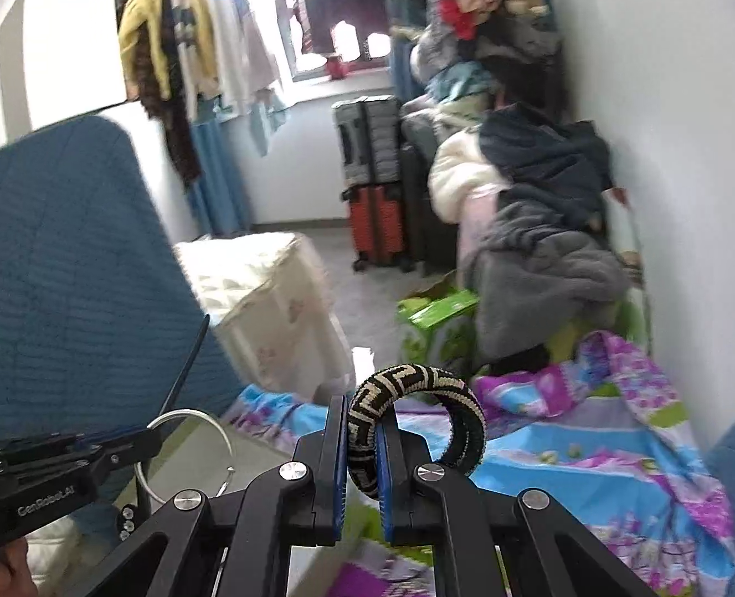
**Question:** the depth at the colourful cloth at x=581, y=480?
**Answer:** about 31.4 cm

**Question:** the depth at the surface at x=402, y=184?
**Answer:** about 145.7 cm

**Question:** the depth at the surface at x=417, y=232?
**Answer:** about 147.8 cm

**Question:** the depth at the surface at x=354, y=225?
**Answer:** about 164.5 cm

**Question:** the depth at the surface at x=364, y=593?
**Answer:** about 25.6 cm

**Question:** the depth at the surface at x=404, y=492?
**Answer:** about 6.5 cm

